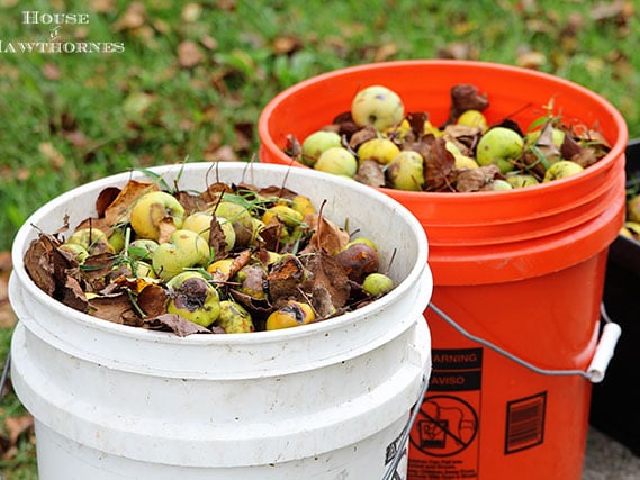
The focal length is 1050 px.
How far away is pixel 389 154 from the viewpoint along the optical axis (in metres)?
2.38

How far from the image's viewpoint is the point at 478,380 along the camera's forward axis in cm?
221

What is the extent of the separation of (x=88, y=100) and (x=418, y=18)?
1576mm

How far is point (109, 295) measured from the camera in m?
1.73

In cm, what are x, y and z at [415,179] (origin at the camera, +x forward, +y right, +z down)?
(228, 21, -13)

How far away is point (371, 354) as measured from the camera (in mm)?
1682

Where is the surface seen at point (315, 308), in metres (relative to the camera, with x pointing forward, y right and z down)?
(1.79, -0.01, 0.12)

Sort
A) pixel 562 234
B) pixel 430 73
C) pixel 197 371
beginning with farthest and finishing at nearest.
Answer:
pixel 430 73 → pixel 562 234 → pixel 197 371

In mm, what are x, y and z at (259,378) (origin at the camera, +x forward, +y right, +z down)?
(1576, -91, 208)

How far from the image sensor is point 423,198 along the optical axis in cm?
207

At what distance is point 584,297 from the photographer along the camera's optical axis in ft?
7.51

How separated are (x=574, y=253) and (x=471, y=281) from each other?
232mm

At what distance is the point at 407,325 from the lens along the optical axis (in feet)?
5.64

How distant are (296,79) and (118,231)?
225cm

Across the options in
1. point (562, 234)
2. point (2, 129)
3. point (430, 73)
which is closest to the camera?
point (562, 234)

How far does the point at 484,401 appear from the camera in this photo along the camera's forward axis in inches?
88.1

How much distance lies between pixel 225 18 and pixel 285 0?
338 mm

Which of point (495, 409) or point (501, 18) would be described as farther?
point (501, 18)

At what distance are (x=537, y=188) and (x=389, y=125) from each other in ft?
2.01

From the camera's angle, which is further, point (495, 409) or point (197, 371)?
point (495, 409)

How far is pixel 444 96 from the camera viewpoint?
2.84 m

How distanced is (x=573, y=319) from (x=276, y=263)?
0.77 m

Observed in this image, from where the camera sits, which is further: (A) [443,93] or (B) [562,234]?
(A) [443,93]
